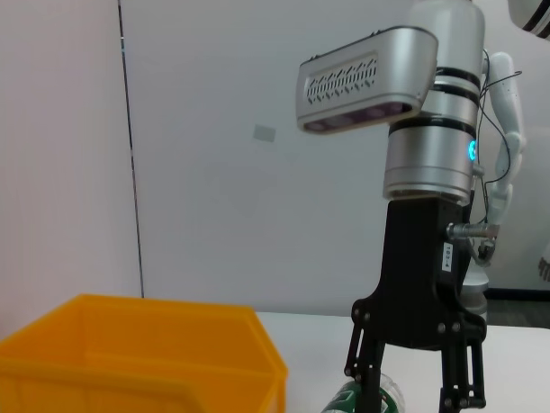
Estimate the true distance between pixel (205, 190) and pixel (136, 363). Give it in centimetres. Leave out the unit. 30.6
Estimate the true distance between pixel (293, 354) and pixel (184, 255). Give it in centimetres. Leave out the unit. 23.5
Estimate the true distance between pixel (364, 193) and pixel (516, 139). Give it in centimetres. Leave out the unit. 164.6
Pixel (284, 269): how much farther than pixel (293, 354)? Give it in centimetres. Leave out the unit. 12.2
